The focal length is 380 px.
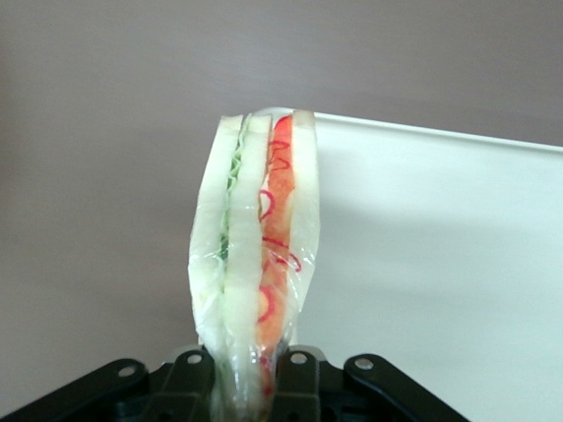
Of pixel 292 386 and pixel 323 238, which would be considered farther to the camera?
pixel 323 238

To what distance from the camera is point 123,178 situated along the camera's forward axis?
29.8 centimetres

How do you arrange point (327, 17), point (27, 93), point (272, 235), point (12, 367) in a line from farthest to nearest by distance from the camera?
point (12, 367) → point (27, 93) → point (327, 17) → point (272, 235)

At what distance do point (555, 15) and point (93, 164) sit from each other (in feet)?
1.153

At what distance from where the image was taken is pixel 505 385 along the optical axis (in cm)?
31.0

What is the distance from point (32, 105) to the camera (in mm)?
291

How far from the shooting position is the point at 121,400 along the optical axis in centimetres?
10.6

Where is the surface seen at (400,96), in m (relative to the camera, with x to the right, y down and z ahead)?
(0.086, -0.083, 0.277)

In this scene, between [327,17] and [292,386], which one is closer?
[292,386]

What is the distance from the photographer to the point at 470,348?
30.6 centimetres

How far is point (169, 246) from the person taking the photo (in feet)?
1.006

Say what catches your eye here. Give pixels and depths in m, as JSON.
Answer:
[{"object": "sandwich", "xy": [256, 251], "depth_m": 0.135}, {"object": "tray", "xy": [453, 261], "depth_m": 0.293}]

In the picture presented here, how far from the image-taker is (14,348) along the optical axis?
1.083 ft

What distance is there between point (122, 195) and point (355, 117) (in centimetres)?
19.0

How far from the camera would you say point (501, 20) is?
26.3cm

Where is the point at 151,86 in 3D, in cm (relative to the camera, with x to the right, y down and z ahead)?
(-9.8, -9.4, 28.5)

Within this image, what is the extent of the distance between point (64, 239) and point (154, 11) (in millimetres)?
193

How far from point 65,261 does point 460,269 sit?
0.317m
